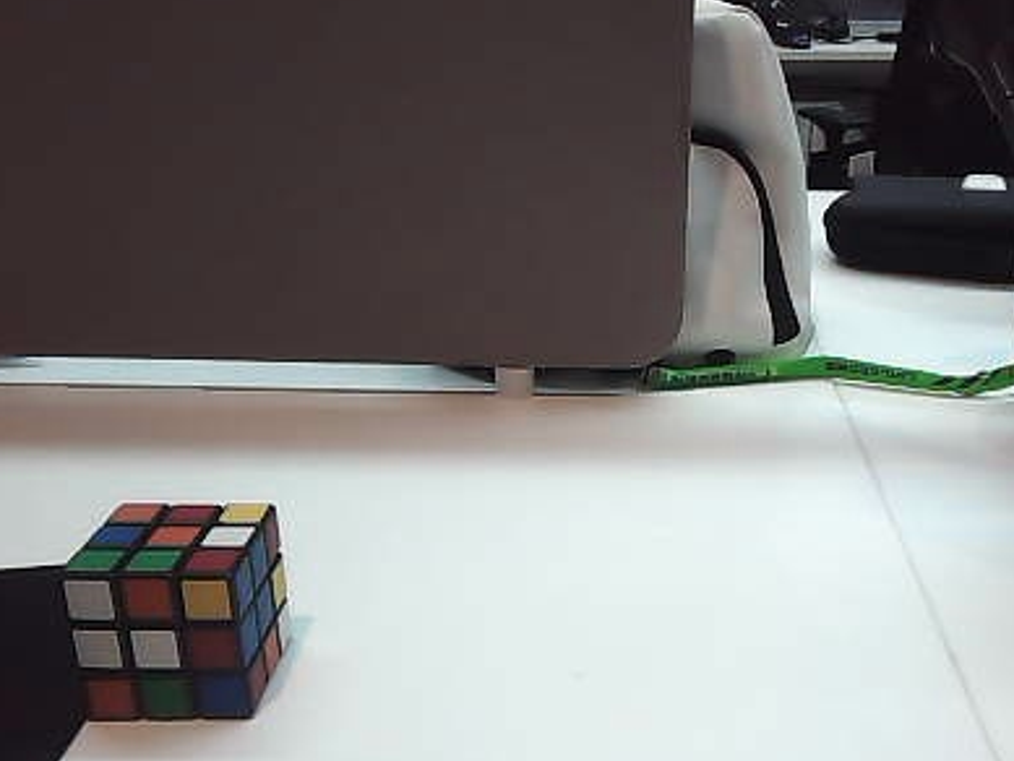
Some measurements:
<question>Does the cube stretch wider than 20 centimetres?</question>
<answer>Nope.</answer>
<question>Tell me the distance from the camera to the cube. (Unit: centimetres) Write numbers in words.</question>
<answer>Forty centimetres.</answer>
